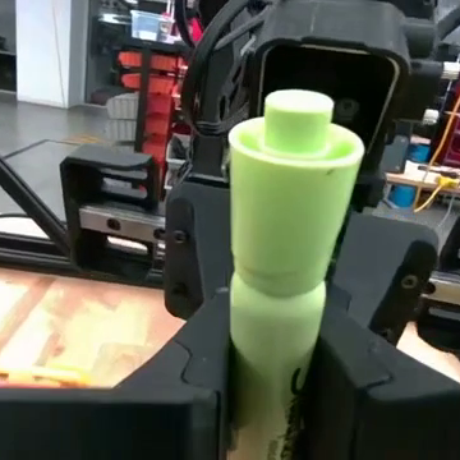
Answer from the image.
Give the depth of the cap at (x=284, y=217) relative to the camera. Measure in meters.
About 0.058 m.
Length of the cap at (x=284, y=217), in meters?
Roughly 0.031 m at its longest.
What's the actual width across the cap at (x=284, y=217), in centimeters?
Somewhere near 1.8 cm.
